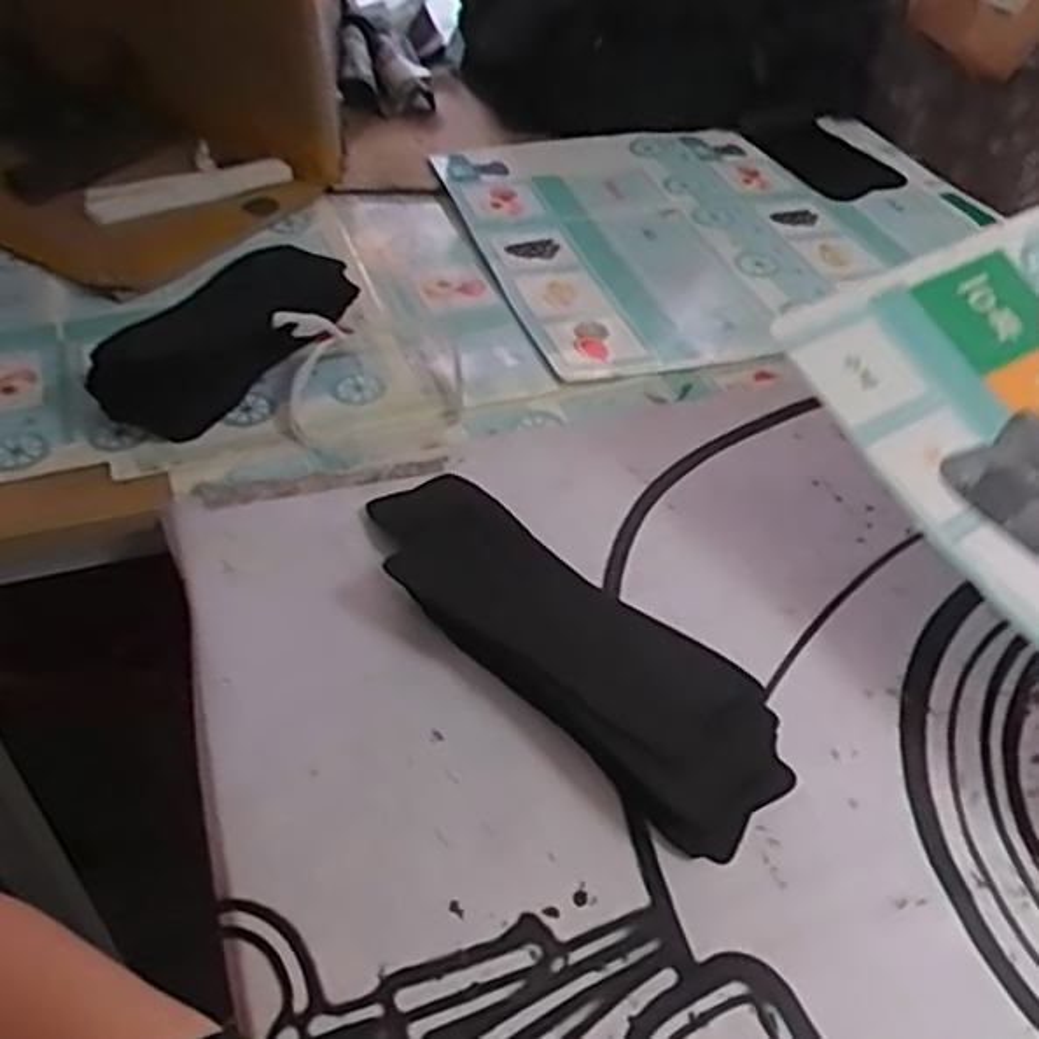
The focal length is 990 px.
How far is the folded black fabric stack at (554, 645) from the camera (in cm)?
55.1
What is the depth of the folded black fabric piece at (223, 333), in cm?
72.1
